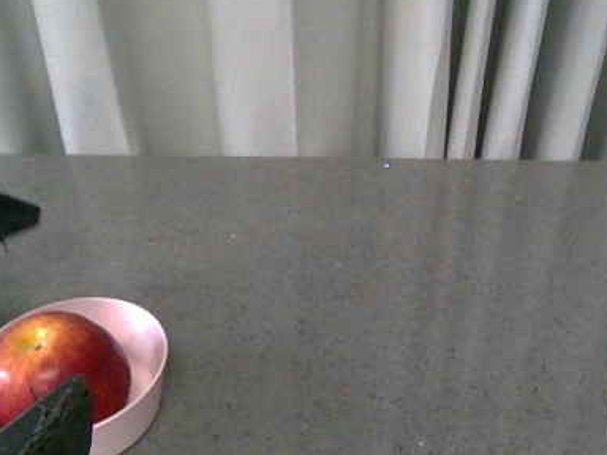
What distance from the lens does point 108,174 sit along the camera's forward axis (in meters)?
0.72

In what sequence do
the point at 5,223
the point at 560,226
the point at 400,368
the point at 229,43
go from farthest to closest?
the point at 229,43 → the point at 560,226 → the point at 400,368 → the point at 5,223

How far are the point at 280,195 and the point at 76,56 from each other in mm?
268

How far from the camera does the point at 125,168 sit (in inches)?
29.08

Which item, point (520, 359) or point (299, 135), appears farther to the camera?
point (299, 135)

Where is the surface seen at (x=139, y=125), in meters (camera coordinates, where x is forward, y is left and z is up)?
(0.755, 0.195, 0.121)

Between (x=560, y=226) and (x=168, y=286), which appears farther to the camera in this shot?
(x=560, y=226)

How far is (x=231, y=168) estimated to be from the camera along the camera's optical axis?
29.06 inches

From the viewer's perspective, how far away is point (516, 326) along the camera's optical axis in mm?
475

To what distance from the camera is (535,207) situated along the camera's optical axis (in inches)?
25.40

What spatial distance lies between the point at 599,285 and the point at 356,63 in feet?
1.11

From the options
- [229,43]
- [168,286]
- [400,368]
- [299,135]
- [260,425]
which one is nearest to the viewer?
[260,425]

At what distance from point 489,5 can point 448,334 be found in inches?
13.55

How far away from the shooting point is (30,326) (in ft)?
1.19

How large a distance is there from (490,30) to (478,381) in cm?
38.2

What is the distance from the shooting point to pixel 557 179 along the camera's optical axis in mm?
708

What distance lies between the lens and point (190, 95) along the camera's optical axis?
0.74 metres

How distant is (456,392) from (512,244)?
212mm

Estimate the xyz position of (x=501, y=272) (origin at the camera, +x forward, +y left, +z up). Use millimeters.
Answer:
(540, -170, -39)

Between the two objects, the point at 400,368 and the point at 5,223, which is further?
the point at 400,368

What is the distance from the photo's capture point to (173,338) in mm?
462

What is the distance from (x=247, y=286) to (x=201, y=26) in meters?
0.32

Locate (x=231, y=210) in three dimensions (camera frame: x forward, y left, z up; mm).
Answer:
(638, 73, 16)
